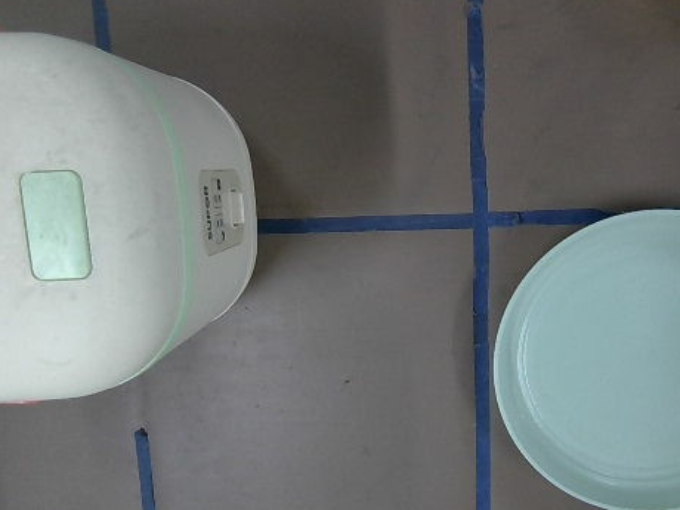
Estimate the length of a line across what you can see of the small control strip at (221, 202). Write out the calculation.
True span ≈ 4.1 cm
Opposite edges: (219, 170), (225, 249)
Apparent span = √((225 − 219)² + (249 − 170)²) = 79 px
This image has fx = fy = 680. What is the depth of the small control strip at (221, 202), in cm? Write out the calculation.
Distance from the camera = focal length × true span / apparent span = 680 × 4.1 / 79 = 35.3 cm
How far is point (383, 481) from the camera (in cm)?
49.0
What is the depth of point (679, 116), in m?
0.43
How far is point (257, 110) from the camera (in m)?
0.45
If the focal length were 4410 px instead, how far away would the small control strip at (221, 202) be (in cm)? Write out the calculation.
Distance from the camera = focal length × true span / apparent span = 4410 × 4.1 / 79 = 228.9 cm
